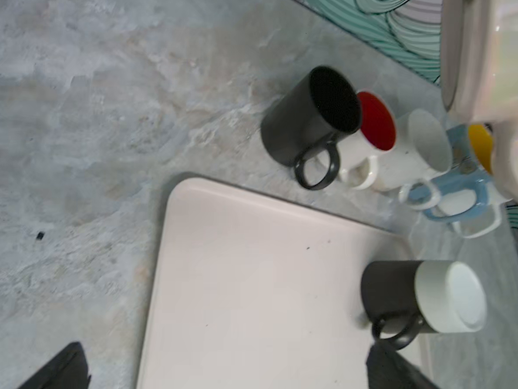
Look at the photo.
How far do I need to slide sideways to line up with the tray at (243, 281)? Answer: Taken left-right from the claw, the tray at (243, 281) is located 2.3 cm right.
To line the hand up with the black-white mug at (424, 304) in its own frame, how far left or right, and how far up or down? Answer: The alignment correction needed for the black-white mug at (424, 304) in the gripper's own frame is 21.9 cm right and 15.9 cm down.
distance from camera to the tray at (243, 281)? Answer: Judging by eye, the tray at (243, 281) is 32.0 cm from the camera.
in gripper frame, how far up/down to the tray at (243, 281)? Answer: The TCP, moving up or down in the gripper's own frame to center on the tray at (243, 281), needs to go 14.0 cm down.
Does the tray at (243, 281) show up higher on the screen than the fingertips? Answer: Yes.
